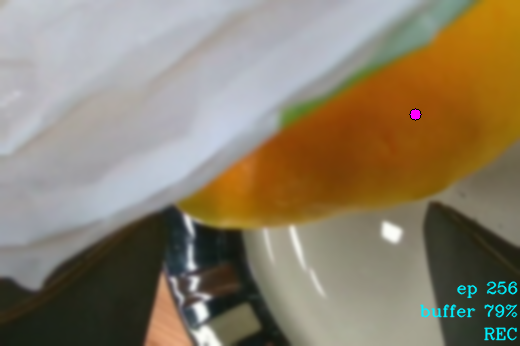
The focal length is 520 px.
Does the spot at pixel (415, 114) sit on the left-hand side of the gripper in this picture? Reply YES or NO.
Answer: NO
